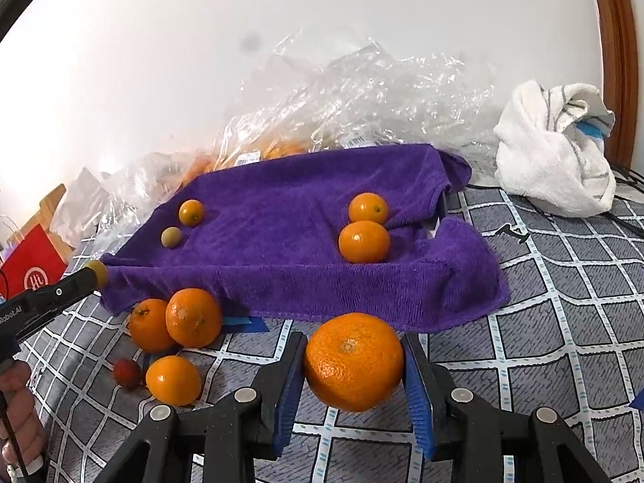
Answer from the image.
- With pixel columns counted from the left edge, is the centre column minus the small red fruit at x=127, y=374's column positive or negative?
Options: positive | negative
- positive
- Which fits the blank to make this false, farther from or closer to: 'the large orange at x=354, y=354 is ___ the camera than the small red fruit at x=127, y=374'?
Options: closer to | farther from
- farther from
